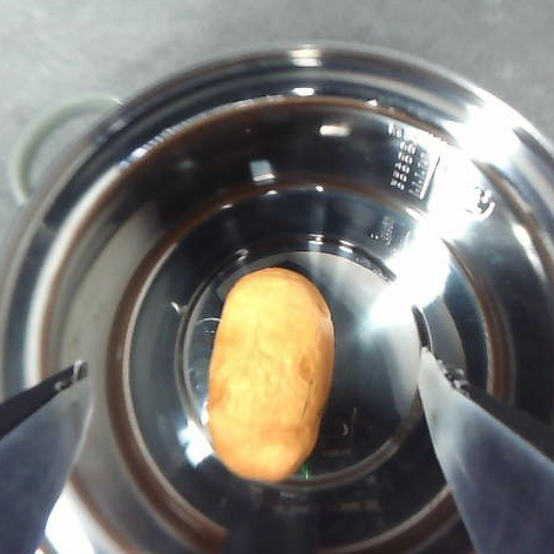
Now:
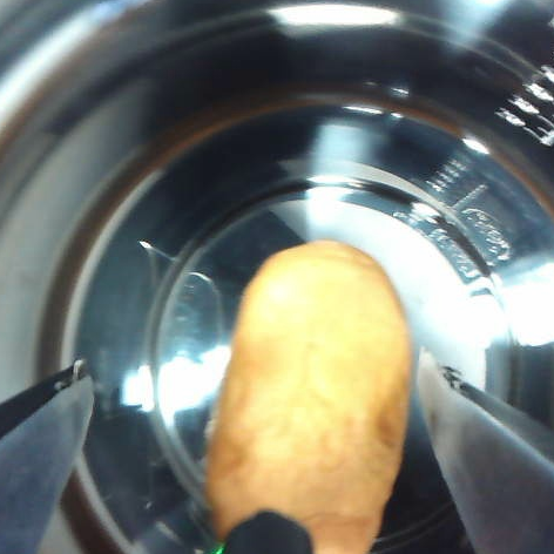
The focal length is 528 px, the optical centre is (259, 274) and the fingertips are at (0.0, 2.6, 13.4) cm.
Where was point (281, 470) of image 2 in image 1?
[243, 396]
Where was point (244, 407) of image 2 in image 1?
[222, 364]
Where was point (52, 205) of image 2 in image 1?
[114, 267]
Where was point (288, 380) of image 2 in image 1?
[246, 346]
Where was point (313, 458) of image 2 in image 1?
[262, 388]
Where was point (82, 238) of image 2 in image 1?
[134, 286]
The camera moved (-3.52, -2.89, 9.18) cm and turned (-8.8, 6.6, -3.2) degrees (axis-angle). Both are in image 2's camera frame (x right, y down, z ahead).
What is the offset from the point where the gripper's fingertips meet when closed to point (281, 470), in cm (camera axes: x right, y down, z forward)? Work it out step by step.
Match in image 1: (243, 396)
Lens distortion: small
Without the rotation = (243, 396) rotated by (8.8, -6.6, 3.2) degrees = (178, 311)
Disparity in y = 311 - 470 = -159 px
Pixels from centre = 311 - 274 = 37 px
Depth = (focal length · move down - pixels from centre · move ahead) / disparity = (528 · (-2.89) - 37 · 9.18) / (-159) = (-1525.92 - 339.66) / (-159) = -1865.58 / (-159) = 11.7 cm
Right of the camera = (x - centre x) · depth / focal length = (281 - 259) · 11.7 / 528 = 0.5 cm
Down from the camera = (y - centre y) · depth / focal length = (470 - 274) · 11.7 / 528 = 4.3 cm
From the fingertips = (right, down, depth) - fingertips = (0.5, 4.3, 11.7) - (0.0, 2.6, 13.4) = (0.5, 1.7, -1.7) cm
Between the fingers? maybe
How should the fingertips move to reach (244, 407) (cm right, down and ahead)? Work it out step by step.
Match in image 1: (222, 364)
Lens distortion: small
Without the rotation = (222, 364) rotated by (8.8, -6.6, 3.2) degrees = (158, 279)
Disparity in y = 279 - 407 = -128 px
Pixels from centre = 279 - 274 = 5 px
Depth = (focal length · move down - pixels from centre · move ahead) / disparity = (528 · (-2.89) - 5 · 9.18) / (-128) = (-1525.92 - 45.9) / (-128) = -1571.82 / (-128) = 12.3 cm
Right of the camera = (x - centre x) · depth / focal length = (244 - 259) · 12.3 / 528 = -0.3 cm
Down from the camera = (y - centre y) · depth / focal length = (407 - 274) · 12.3 / 528 = 3.1 cm
From the fingertips = (right, down, depth) - fingertips = (-0.3, 3.1, 12.3) - (0.0, 2.6, 13.4) = (-0.3, 0.5, -1.1) cm
Between the fingers? yes
